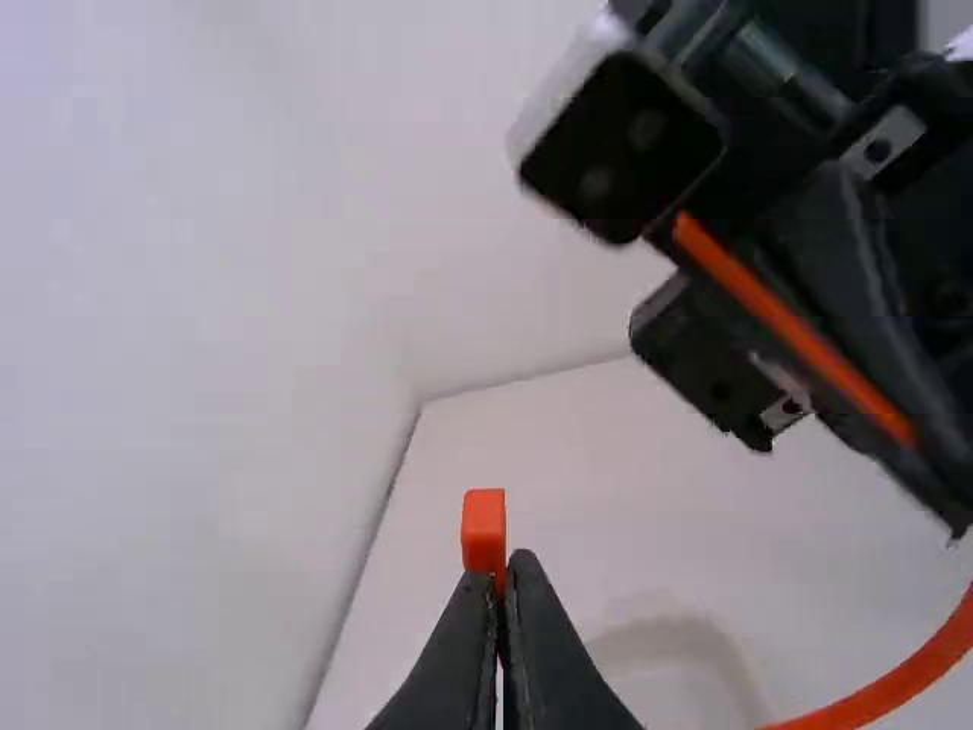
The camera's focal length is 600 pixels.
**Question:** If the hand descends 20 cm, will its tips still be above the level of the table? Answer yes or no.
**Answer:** Yes.

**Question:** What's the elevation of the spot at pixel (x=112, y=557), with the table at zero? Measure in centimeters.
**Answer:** 24.6 cm.

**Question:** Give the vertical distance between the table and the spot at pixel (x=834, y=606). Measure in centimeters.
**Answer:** 0.0 cm.

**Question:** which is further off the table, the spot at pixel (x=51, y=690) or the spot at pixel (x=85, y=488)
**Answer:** The spot at pixel (x=85, y=488).

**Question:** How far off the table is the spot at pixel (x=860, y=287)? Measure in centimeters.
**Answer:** 40.1 cm.

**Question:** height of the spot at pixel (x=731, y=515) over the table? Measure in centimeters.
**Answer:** 0.0 cm.

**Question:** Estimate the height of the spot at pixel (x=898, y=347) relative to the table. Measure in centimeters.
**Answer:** 39.5 cm.

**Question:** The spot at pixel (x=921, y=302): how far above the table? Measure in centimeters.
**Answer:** 38.2 cm.

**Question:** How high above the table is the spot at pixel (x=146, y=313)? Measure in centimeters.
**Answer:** 37.5 cm.

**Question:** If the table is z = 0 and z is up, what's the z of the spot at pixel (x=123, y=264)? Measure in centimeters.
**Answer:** 42.0 cm.

